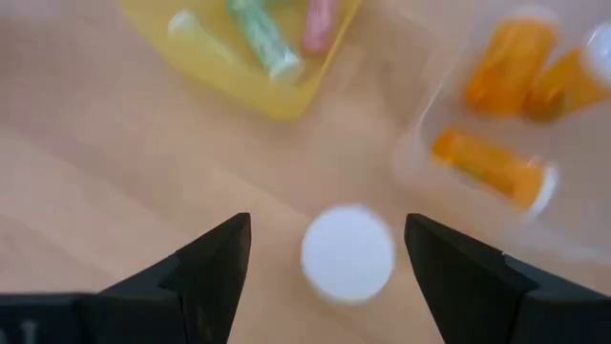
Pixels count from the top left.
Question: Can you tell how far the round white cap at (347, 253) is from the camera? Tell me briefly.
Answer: Estimated at 0.148 metres.

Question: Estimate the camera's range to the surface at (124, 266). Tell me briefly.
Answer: The surface at (124, 266) sits about 0.199 metres away.

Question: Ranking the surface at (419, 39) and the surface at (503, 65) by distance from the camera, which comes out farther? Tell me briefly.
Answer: The surface at (419, 39) is more distant.

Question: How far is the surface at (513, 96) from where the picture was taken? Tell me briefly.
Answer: Looks like 0.226 metres.

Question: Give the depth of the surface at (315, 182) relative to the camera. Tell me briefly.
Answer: The camera is 0.224 metres from the surface at (315, 182).

